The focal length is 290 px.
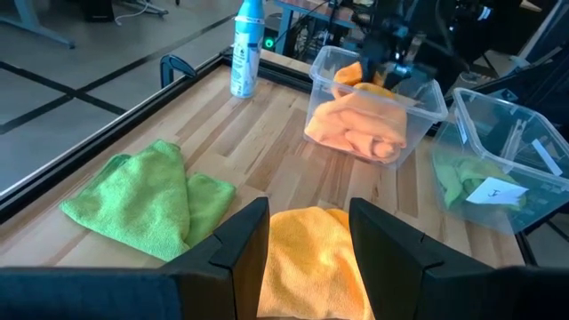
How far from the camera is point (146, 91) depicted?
2168 millimetres

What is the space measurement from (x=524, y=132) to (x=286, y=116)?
51.2cm

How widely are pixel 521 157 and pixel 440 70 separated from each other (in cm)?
28.1

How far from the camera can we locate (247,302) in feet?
0.233

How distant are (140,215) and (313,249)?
0.747 feet

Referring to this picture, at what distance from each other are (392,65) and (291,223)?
323 millimetres

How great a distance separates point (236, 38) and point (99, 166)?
36.1cm

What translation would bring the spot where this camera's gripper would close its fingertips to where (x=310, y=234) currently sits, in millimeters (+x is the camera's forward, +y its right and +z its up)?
(269, 22, -75)

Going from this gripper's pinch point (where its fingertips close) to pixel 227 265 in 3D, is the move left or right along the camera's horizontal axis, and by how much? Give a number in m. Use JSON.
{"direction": "left", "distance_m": 0.022}

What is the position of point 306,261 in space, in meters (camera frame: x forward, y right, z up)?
(0.343, 0.024, -0.118)

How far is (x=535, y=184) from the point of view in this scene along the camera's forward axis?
0.429 meters

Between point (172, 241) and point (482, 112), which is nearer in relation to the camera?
point (172, 241)

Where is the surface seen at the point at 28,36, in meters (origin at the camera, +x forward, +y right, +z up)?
(2.376, -2.151, 1.047)

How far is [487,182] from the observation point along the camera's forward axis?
0.455 meters

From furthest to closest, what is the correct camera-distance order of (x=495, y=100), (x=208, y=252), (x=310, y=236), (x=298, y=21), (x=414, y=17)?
(x=298, y=21), (x=495, y=100), (x=414, y=17), (x=310, y=236), (x=208, y=252)

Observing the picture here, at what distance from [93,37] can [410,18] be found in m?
3.072

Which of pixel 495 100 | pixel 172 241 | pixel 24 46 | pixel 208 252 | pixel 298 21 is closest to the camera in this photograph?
pixel 208 252

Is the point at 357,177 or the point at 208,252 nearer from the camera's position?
the point at 208,252

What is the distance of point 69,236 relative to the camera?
361mm

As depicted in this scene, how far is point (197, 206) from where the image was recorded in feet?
1.385

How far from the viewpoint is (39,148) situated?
5.107ft

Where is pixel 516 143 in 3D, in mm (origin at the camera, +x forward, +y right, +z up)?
(616, 496, 41)

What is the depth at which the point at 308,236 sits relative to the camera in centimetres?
37.6

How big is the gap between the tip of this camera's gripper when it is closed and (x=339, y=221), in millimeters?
298

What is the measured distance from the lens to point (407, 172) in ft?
1.967

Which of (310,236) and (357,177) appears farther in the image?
(357,177)

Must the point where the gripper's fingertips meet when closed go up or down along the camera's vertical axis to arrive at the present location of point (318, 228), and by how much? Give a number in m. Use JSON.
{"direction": "down", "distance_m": 0.069}
